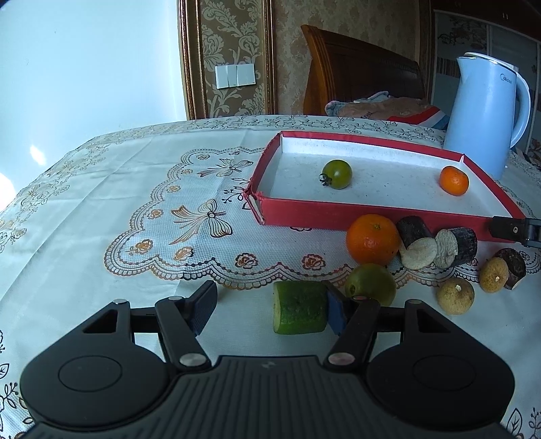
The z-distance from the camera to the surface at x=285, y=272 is 7 inches.
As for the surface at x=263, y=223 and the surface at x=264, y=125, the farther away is the surface at x=264, y=125.
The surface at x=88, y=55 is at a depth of 20 inches.
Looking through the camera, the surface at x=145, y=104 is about 29 inches away.
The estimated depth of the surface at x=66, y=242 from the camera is 9 inches.
